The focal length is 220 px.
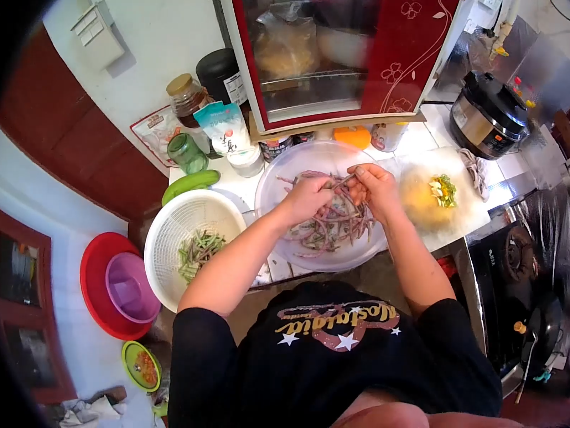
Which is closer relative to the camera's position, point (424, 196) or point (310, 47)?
point (310, 47)

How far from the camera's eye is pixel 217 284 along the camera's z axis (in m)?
0.30

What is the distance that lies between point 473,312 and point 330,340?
929 mm

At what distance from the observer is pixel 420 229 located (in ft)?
1.69

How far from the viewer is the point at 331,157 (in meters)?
0.61

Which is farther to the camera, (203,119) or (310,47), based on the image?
(203,119)

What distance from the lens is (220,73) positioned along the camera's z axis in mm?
404

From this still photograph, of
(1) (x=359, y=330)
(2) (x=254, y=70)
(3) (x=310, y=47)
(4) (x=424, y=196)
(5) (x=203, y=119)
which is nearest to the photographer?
(1) (x=359, y=330)

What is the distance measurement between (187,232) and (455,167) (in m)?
0.89

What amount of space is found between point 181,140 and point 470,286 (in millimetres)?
1261

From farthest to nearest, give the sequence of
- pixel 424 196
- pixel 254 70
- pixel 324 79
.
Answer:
pixel 324 79, pixel 424 196, pixel 254 70

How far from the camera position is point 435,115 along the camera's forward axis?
0.69m

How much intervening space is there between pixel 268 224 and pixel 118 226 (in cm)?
169.7

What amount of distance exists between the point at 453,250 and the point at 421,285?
770 millimetres

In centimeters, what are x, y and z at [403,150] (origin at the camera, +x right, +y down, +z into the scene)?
(38.4, -21.2, 62.1)

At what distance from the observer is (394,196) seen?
34.5 cm

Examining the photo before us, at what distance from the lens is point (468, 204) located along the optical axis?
516 millimetres

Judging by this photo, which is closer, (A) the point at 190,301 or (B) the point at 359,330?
(B) the point at 359,330

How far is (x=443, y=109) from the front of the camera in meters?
0.69

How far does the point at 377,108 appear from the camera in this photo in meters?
0.45

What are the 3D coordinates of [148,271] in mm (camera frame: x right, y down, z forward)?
(-363, 148, 480)

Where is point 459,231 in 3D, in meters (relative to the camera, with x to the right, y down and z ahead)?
(0.509, 0.052, 0.493)

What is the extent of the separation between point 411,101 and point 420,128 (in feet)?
0.99
